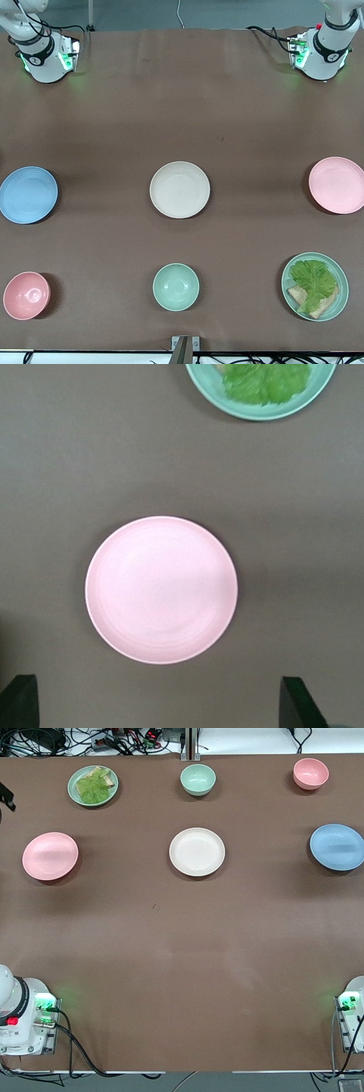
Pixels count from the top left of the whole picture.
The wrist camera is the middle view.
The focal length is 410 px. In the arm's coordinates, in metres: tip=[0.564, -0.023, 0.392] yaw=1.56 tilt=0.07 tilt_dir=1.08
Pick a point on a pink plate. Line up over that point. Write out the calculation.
Pink plate: at (161, 589)
Where the gripper would land: (158, 558)
Error right in the picture ≈ 0.002 m
Error up in the picture ≈ -0.044 m
Picture right, in the arm's axes = (cos(yaw), sin(yaw)) = (cos(1.56), sin(1.56)) = (0.011, 1.000)
Picture up, in the arm's axes = (-sin(yaw), cos(yaw)) = (-1.000, 0.011)
Move = error right × picture right + error up × picture up = 0.002 × (0.011, 1.000) + (-0.044) × (-1.000, 0.011) = (0.044, 0.002) m
Target = tip + move = (0.564, -0.023) + (0.044, 0.002) = (0.608, -0.021) m
Length of the move = √(0.044² + 0.002²) = 0.044 m
Lined up before the move (within 0.02 m)? 0.044 ≥ 0.02, so no
